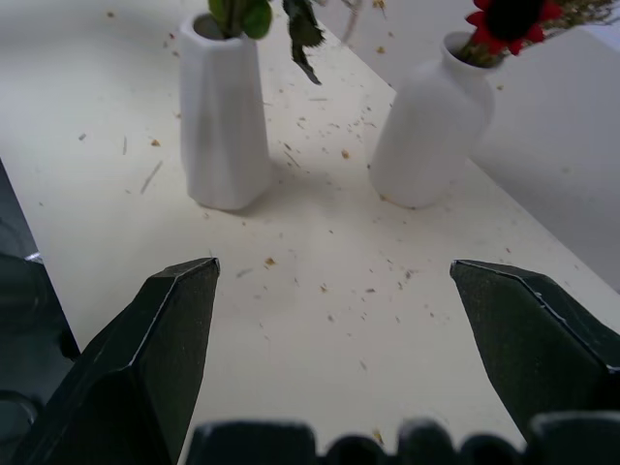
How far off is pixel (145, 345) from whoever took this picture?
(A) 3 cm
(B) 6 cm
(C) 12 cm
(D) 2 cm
(B)

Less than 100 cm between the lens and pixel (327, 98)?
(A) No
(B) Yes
(B)

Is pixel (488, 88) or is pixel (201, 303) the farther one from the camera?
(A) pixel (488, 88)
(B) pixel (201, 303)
(A)

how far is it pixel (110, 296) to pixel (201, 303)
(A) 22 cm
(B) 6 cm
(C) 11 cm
(A)

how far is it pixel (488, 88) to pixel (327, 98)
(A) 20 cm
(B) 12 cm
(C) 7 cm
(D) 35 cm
(A)

